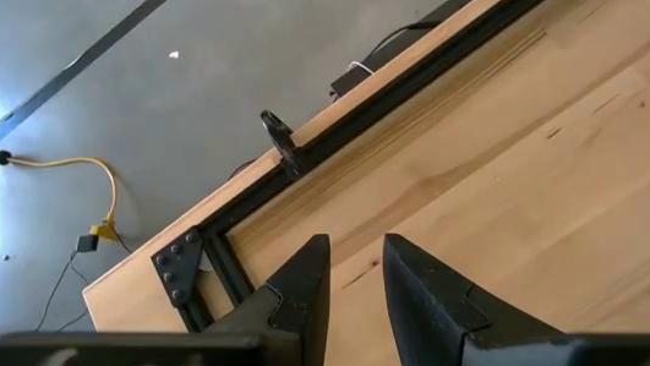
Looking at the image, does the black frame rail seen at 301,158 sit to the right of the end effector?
No.
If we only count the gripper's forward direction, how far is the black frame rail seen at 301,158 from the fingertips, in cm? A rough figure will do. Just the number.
28
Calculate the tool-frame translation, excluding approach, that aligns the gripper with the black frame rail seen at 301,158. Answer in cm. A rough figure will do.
left: 3, down: 5
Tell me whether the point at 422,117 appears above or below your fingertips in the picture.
Above.
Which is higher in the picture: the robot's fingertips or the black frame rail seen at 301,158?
The black frame rail seen at 301,158.
